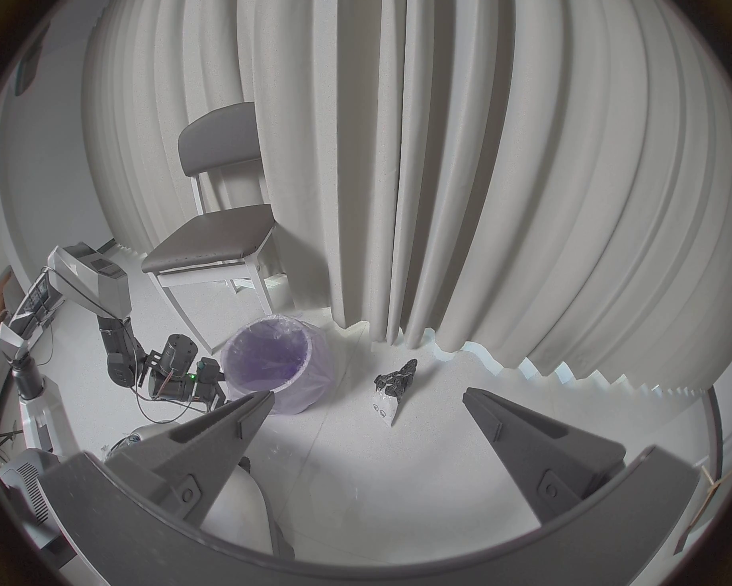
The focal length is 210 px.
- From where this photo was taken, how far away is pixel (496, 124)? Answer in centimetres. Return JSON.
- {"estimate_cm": 31.2}
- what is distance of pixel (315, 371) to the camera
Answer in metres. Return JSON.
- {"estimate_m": 0.466}
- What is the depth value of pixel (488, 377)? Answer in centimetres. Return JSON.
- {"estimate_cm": 66.0}
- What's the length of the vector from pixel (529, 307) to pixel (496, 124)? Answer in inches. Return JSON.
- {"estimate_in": 19.2}
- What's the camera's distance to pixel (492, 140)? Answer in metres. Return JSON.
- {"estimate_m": 0.342}
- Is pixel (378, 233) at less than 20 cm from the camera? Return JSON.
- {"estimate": false}
